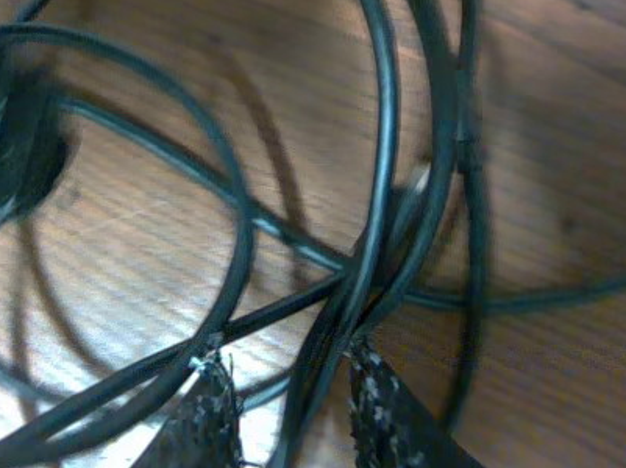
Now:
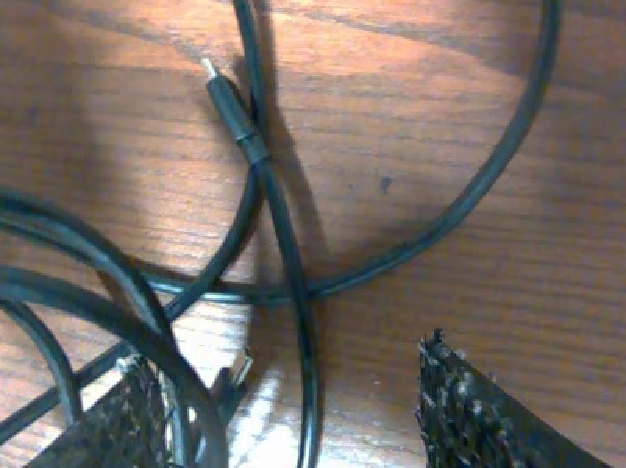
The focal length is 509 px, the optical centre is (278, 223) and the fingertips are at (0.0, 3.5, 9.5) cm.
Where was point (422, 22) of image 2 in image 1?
out of view
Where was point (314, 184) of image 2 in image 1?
[496, 205]
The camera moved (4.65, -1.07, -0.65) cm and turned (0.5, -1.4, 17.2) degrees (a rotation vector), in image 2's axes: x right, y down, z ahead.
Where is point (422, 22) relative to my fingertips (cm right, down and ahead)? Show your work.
Same point in image 1: out of view, so can't triangulate
Depth ≈ 13.8 cm
Right of the camera = (x − centre x) × depth / focal length = (422 − 278) × 13.8 / 509 = 3.9 cm
Down from the camera = (y − centre y) × depth / focal length = (22 − 223) × 13.8 / 509 = -5.4 cm
Offset = (right, down, depth) − fingertips = (3.9, -5.4, 13.8) − (0.0, 3.5, 9.5) = (3.9, -8.9, 4.3) cm
Is that point where the fingertips would close? no
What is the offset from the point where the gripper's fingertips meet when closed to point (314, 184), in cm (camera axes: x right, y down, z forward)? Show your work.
Same point in image 1: (496, 205)
Lens distortion: small
With the camera's turn undone = (496, 205) rotated by (-0.5, 1.4, -17.2) degrees = (496, 143)
Parallax in x = 496 − 314 = 182 px
Pixels from centre = 496 − 278 = 218 px
Depth = (focal length × move right − pixels from centre × move ahead) / parallax = (509 × 4.65 − 218 × (-0.65)) / 182 = (2366.85 − (-141.7)) / 182 = 2508.55 / 182 = 13.8 cm
Right of the camera = (x − centre x) × depth / focal length = (314 − 278) × 13.8 / 509 = 1.0 cm
Down from the camera = (y − centre y) × depth / focal length = (184 − 223) × 13.8 / 509 = -1.1 cm
Offset = (right, down, depth) − fingertips = (1.0, -1.1, 13.8) − (0.0, 3.5, 9.5) = (1.0, -4.6, 4.3) cm
Is that point where the fingertips would close? no
